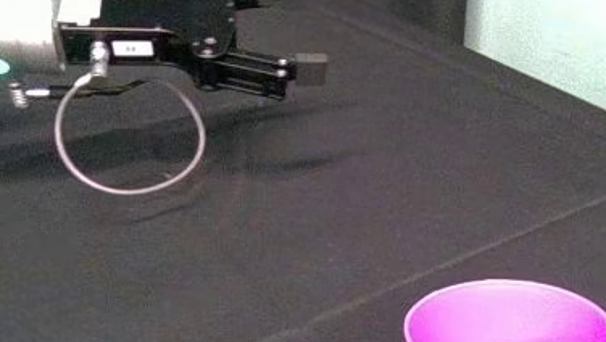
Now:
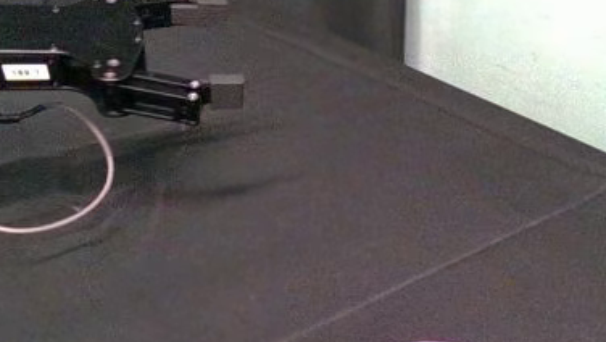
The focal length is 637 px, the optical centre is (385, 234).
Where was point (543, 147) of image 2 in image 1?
[605, 131]
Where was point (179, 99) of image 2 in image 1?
[268, 75]
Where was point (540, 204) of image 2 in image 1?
[601, 184]
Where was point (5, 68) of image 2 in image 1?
[115, 45]
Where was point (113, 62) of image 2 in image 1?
[210, 40]
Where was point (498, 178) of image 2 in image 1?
[561, 159]
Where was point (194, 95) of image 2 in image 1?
[282, 72]
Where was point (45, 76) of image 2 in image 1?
[149, 52]
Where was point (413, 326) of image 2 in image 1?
hidden
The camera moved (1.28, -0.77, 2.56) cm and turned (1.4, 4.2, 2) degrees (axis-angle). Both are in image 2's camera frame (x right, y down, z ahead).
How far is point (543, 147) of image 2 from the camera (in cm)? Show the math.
Same point in image 1: (605, 131)
Lens distortion: small
With the camera's turn undone = (605, 131) rotated by (-1.4, -4.2, -2) degrees = (550, 142)
Parallax in x = 550 − 543 = 7 px, too small to triangulate
Estimated depth ≈ 49.1 cm
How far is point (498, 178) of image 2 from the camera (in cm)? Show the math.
Same point in image 1: (561, 159)
Lens distortion: small
With the camera's turn undone = (561, 159) rotated by (-1.4, -4.2, -2) degrees = (509, 171)
Parallax in x = 509 − 498 = 11 px
Pixels from centre = 509 − 385 = 124 px
Depth = (focal length × move right − pixels from centre × move ahead) ÷ parallax = (637 × 1.28 − 124 × 2.56) ÷ 11 = (815.36 − 317.44) ÷ 11 = 497.92 ÷ 11 = 45.3 cm
